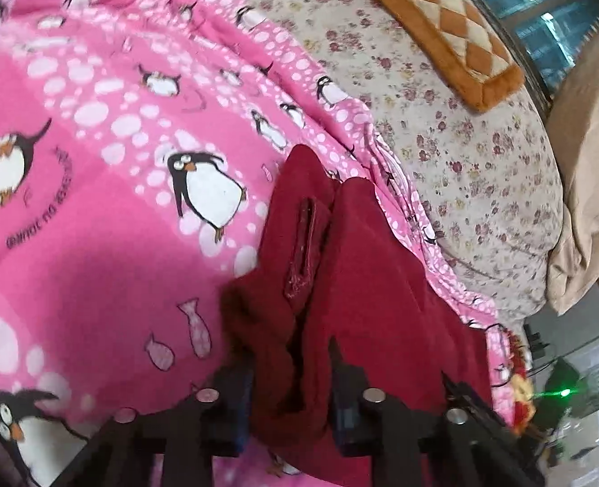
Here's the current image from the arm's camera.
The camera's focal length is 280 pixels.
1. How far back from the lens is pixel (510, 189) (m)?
0.516 meters.
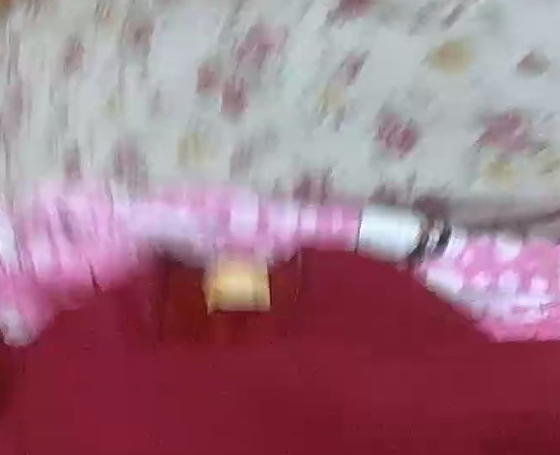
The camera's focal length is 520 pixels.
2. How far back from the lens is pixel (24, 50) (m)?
0.451 meters.
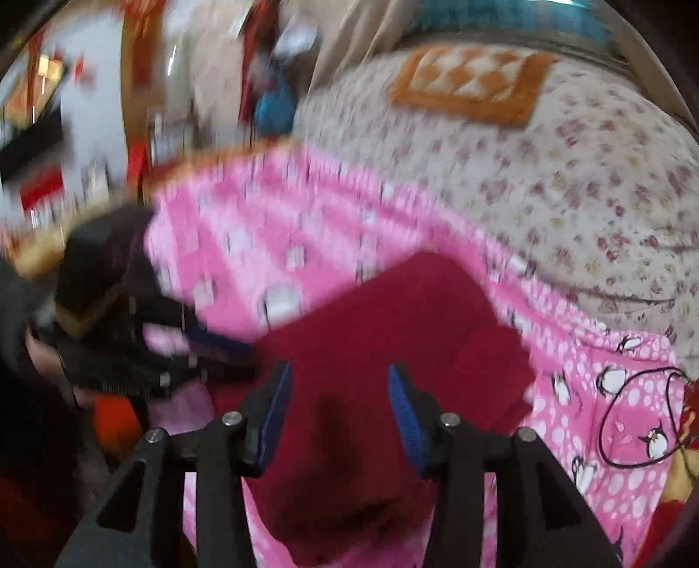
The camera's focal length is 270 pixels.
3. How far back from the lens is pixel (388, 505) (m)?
0.128 meters.
